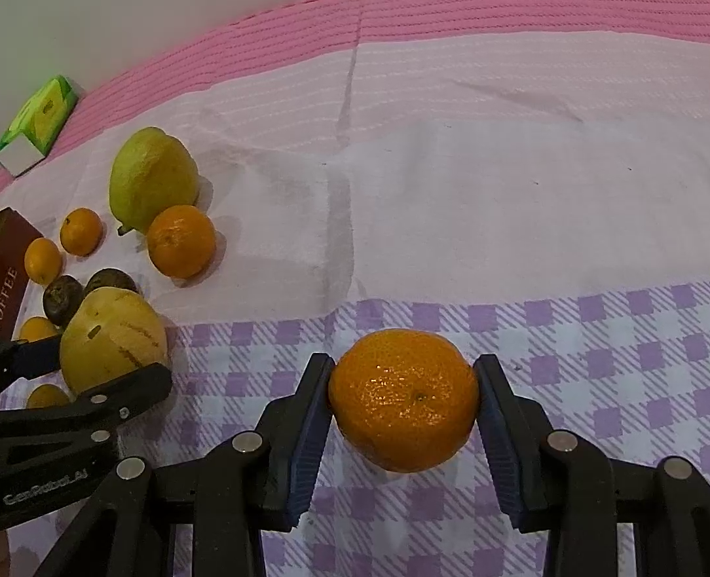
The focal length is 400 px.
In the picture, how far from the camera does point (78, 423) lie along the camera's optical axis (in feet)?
0.39

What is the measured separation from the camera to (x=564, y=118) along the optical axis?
20.8 centimetres

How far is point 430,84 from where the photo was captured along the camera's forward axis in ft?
0.82

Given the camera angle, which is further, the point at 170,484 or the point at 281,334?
the point at 281,334

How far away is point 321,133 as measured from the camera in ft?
0.83

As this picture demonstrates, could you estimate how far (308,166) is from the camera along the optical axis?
0.24 metres

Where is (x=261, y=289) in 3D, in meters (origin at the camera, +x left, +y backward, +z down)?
(0.050, -0.209, 0.001)

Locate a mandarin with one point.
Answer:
(405, 401)

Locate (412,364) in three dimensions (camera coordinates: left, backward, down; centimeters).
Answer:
(-1.4, -10.1, 1.9)

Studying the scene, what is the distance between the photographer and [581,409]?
0.14m

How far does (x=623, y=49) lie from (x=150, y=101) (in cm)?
46.1

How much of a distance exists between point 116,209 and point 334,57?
8.29 inches

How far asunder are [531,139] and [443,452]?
0.614ft

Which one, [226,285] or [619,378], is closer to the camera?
[619,378]

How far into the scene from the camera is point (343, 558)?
0.13 metres

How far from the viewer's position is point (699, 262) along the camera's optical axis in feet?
0.48

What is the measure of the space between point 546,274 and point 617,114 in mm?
133

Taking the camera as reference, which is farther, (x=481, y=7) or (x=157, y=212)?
(x=481, y=7)
